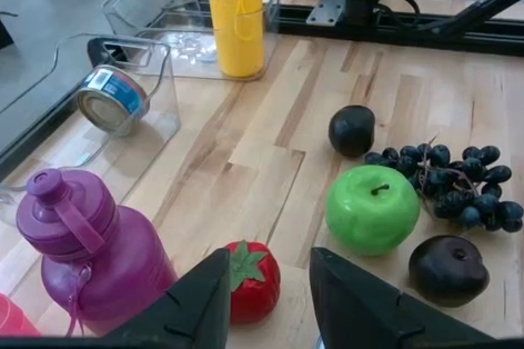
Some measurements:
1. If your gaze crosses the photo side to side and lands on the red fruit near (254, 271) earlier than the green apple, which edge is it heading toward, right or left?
right
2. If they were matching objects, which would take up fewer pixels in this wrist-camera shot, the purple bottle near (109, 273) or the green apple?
the green apple
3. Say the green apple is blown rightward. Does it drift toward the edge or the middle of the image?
the edge
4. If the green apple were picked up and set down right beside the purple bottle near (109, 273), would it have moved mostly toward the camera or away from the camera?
toward the camera
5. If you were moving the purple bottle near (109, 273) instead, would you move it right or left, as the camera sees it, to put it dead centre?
right
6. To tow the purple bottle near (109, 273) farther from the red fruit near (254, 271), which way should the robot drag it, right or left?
left
